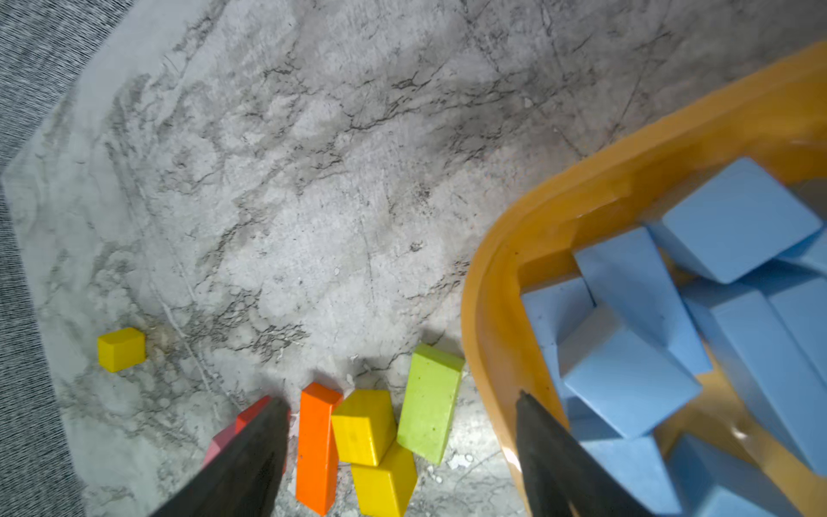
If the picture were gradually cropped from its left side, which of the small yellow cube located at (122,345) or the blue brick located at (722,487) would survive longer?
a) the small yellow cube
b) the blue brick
b)
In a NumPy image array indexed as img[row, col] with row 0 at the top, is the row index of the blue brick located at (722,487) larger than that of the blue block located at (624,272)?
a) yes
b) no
a)
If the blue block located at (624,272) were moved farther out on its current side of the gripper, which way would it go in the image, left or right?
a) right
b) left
a)
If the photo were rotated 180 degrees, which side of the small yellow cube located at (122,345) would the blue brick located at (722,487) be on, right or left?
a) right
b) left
b)
